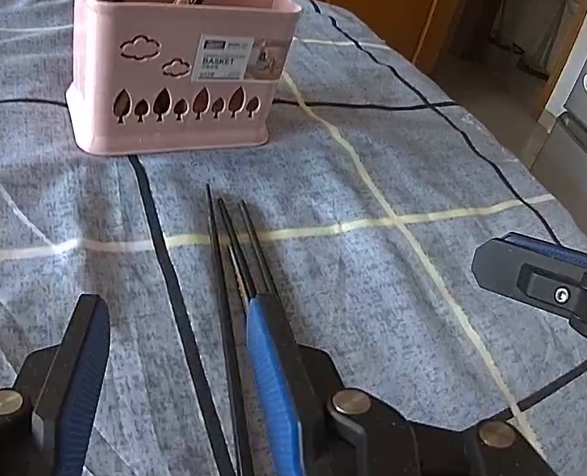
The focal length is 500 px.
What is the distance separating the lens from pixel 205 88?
326 mm

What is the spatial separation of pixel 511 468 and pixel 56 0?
601 millimetres

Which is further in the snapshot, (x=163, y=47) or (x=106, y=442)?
(x=163, y=47)

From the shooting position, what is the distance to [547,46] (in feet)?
11.68

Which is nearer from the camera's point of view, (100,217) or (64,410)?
(64,410)

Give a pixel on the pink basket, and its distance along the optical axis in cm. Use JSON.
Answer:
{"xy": [183, 66], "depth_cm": 30.3}

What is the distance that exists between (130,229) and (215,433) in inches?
5.14

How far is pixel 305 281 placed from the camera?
29.1 centimetres

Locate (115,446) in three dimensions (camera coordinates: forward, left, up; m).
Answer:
(0.188, 0.070, -0.091)

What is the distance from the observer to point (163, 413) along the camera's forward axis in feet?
0.68

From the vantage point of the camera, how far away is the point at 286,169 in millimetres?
362

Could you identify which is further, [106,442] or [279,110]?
[279,110]

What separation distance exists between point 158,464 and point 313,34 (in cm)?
53.1

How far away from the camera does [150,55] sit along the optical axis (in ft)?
0.94

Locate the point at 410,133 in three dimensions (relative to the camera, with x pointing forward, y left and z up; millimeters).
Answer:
(458, -114, 96)

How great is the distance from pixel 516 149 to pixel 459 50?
110.4cm

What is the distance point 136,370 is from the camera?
21.7cm

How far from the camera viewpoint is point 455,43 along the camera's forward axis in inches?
120.72
